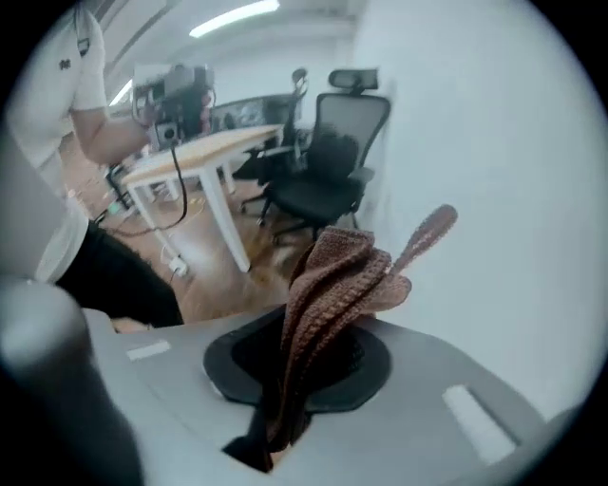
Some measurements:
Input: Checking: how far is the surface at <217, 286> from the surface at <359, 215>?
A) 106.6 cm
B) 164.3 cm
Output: A
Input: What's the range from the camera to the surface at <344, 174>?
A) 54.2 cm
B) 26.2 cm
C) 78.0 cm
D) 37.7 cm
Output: C
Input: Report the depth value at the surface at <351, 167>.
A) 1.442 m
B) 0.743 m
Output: B
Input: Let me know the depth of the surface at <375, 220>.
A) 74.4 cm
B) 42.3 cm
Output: A
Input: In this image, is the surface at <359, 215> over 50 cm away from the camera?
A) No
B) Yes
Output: B
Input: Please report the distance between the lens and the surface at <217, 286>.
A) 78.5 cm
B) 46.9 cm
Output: A
